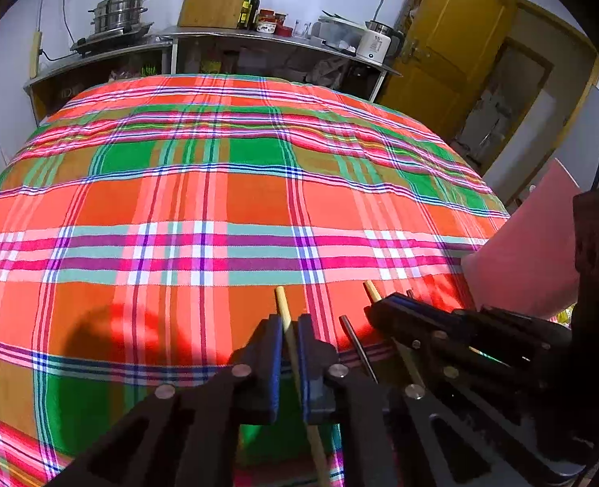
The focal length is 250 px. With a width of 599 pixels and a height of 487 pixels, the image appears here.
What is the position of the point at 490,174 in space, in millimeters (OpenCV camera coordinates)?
(2245, -838, 2201)

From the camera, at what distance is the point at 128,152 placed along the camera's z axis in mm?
160

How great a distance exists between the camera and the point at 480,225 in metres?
0.26

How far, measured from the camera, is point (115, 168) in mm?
148

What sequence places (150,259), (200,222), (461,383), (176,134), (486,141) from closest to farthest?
(461,383), (150,259), (200,222), (176,134), (486,141)

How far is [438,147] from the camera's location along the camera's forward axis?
1.204 feet

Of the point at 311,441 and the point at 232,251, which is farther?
the point at 232,251

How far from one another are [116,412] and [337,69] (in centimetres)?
162.9

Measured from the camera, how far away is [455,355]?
0.273 ft

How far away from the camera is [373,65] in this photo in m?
0.94

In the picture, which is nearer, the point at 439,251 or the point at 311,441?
the point at 311,441

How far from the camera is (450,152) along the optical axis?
382mm

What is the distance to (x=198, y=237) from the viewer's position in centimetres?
13.7

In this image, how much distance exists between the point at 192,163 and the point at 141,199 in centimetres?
4.7

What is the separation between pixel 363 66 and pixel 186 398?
1.62m

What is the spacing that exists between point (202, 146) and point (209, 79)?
24.7 cm

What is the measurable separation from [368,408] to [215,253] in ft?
0.36

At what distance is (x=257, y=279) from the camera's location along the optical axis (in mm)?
134

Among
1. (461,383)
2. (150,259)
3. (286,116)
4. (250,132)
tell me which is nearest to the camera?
(461,383)

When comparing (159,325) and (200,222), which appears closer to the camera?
(159,325)

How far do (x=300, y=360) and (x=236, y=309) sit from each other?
4.6 centimetres

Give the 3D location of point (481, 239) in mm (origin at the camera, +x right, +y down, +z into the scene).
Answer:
(220, -9, 241)

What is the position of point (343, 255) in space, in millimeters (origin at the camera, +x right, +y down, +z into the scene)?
(29, 8, 162)
